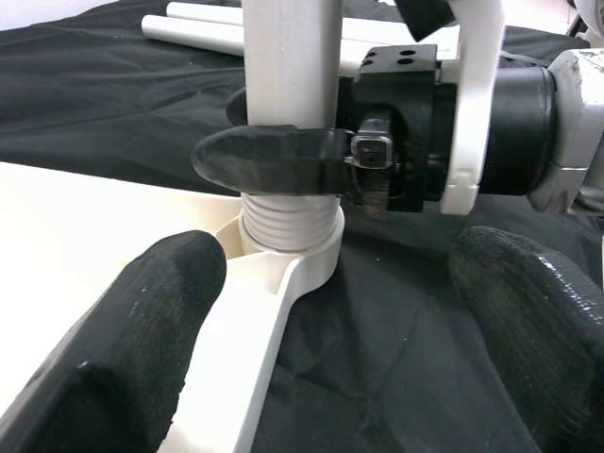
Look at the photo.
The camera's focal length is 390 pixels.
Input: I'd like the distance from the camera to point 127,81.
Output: Looks like 380 mm.
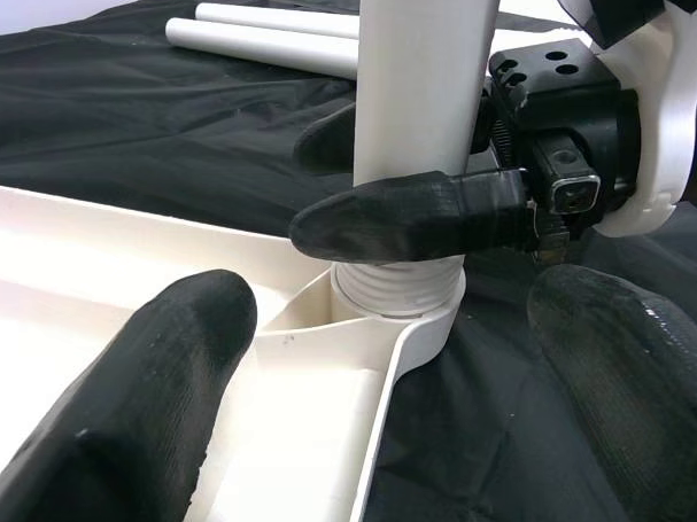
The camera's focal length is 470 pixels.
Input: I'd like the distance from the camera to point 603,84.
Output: Looks like 125 mm.
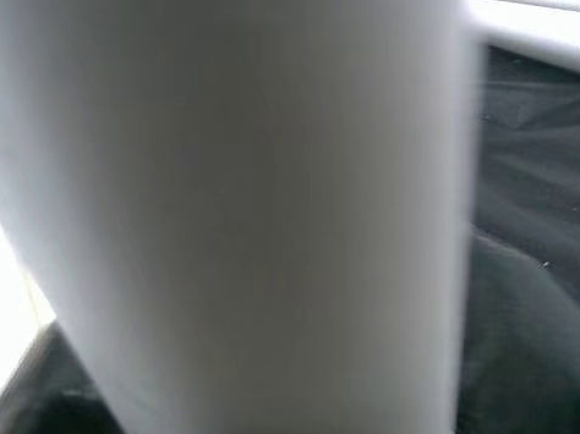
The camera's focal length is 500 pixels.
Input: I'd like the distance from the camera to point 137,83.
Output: Looks like 44 mm.
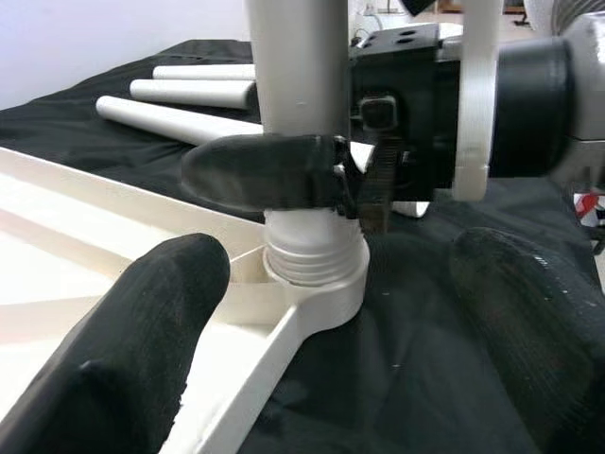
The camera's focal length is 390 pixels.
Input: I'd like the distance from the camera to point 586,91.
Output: Looks like 117 mm.
